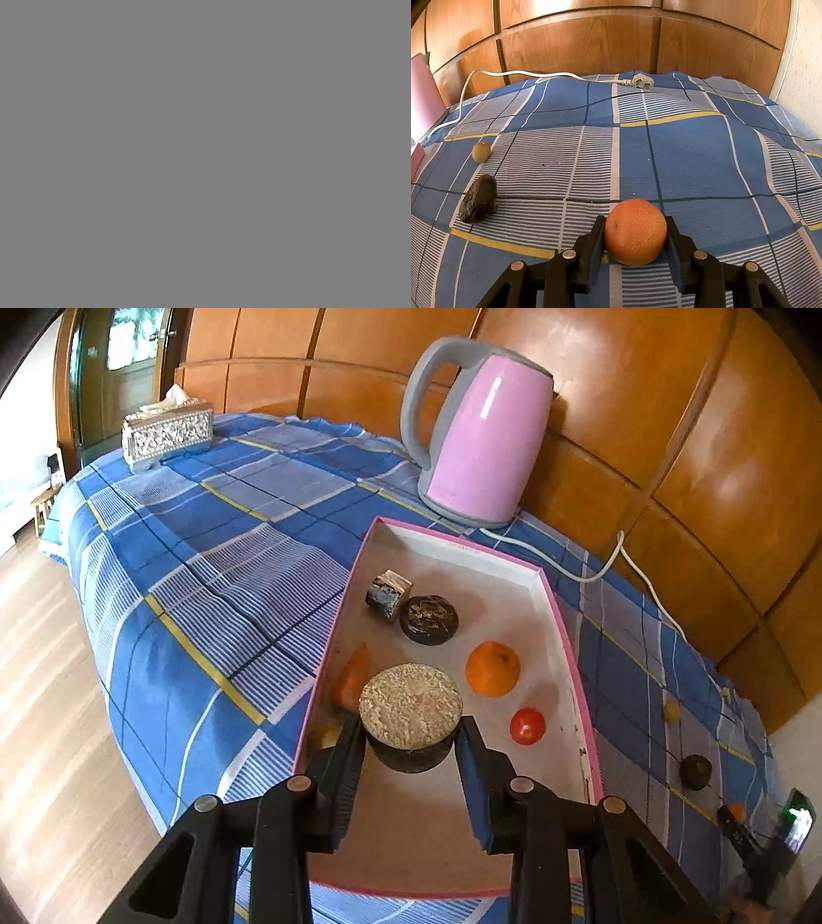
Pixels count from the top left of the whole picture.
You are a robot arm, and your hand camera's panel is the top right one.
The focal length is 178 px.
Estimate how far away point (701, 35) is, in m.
0.30
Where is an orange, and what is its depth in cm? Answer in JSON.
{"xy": [635, 231], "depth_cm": 9.1}
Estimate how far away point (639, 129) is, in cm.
20.4
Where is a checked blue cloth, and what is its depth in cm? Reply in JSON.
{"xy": [696, 151], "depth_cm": 18.2}
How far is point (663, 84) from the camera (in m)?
0.31
